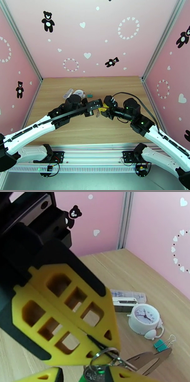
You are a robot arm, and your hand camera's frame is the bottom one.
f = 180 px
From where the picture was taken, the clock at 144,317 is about 48.0 cm away.
